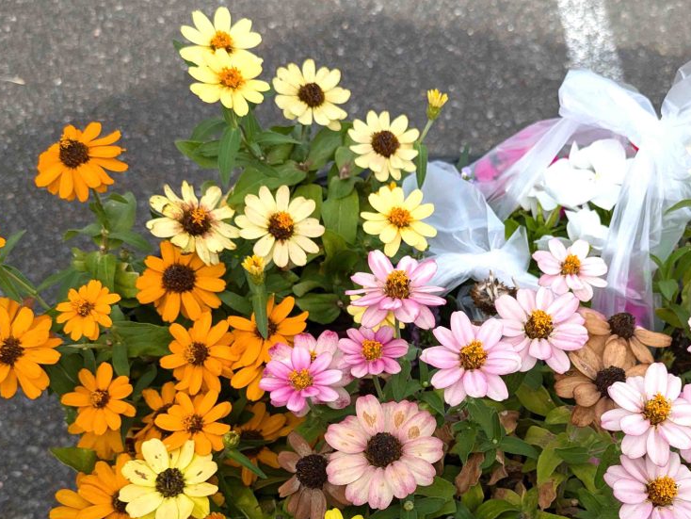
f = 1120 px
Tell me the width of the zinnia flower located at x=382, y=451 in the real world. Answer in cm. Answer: 5
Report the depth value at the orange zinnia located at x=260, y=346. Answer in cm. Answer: 55
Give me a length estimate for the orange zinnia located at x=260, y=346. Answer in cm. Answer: 5
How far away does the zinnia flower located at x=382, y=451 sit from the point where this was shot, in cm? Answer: 48
